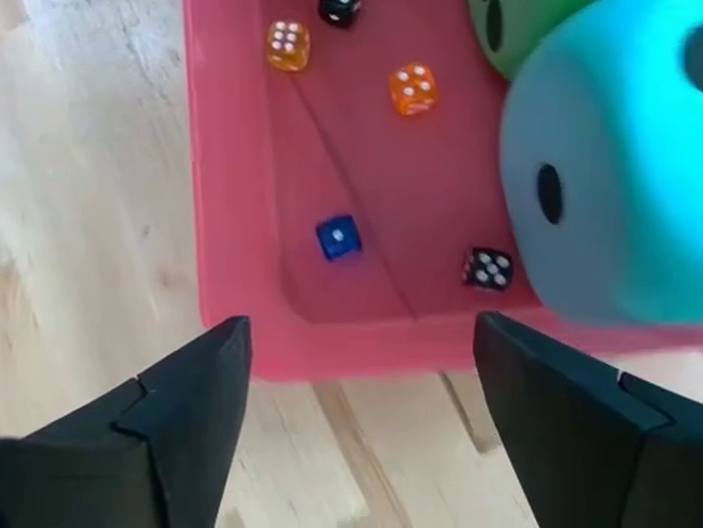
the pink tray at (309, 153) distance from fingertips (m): 0.10
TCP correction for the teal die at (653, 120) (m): 0.06 right, then 0.05 up
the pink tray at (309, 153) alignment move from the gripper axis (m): 0.02 left, then 0.03 up
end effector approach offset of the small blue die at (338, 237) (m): 0.07
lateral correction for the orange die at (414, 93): right
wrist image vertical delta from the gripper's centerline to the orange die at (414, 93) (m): 0.05 up
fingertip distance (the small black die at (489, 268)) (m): 0.08
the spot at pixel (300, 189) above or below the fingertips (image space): above
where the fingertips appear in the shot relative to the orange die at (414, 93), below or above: below
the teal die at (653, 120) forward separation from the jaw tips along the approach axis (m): 0.01
